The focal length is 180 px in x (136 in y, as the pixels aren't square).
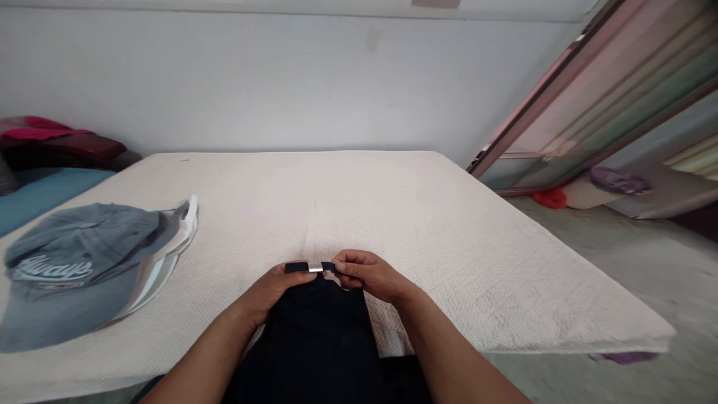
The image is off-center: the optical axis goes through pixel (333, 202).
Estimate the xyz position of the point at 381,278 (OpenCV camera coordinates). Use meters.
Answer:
(0.063, 0.132, 0.233)

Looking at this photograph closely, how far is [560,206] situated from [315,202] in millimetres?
1734

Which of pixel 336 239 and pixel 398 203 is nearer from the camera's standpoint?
pixel 336 239

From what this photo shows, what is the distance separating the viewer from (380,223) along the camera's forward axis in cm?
45.8

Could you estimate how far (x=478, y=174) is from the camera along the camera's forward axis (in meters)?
1.024

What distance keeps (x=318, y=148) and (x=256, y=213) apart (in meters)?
0.542

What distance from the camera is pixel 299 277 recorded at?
0.234 m

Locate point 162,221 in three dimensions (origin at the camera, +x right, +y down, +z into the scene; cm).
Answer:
(-33.8, 4.8, 35.2)

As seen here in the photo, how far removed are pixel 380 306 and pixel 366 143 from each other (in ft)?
2.761

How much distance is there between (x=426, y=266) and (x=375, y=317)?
16.3cm

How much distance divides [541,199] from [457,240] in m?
1.404

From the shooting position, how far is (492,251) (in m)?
0.403

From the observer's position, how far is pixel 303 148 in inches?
32.60

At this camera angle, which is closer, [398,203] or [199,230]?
[199,230]

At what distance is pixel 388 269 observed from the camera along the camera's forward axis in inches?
9.69

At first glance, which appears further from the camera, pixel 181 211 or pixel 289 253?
pixel 181 211

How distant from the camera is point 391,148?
2.954 feet

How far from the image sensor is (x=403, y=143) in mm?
889

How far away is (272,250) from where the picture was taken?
391 mm

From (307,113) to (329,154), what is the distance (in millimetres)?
232

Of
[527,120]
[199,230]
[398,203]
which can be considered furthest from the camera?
[527,120]

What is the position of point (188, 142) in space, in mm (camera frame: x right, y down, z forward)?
(-602, -335, 738)

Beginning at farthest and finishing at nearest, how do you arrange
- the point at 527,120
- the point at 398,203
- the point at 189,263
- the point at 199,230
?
1. the point at 527,120
2. the point at 398,203
3. the point at 199,230
4. the point at 189,263
